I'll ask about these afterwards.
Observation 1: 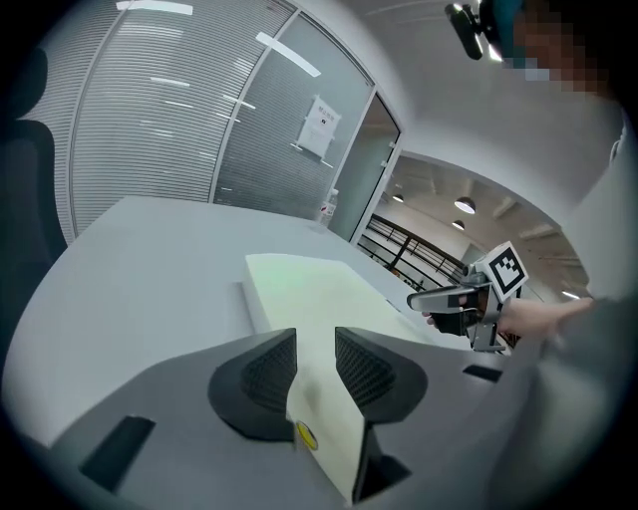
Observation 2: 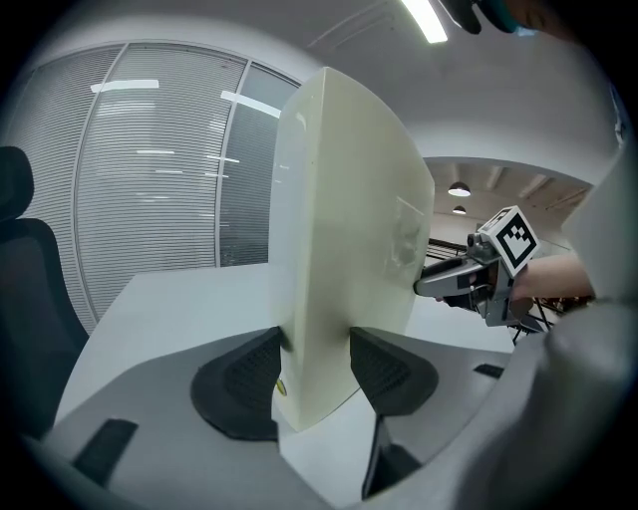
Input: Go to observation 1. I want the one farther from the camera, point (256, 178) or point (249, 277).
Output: I think point (256, 178).
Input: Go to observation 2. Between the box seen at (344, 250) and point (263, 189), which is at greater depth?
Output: The more distant is point (263, 189).
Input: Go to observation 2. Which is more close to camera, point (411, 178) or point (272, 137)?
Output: Point (411, 178) is closer to the camera.
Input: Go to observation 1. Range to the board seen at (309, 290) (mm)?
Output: It's 222 mm away.
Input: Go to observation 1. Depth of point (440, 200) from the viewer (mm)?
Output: The depth is 3625 mm.
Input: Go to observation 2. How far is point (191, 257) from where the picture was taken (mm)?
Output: The depth is 870 mm.
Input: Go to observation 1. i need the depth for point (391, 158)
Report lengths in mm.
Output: Somewhere near 1931 mm.
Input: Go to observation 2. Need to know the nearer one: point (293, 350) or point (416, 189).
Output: Point (293, 350), by the look of it.
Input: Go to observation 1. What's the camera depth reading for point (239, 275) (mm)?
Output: 272 mm.
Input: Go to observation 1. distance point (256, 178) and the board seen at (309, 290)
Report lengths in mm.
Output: approx 1184 mm
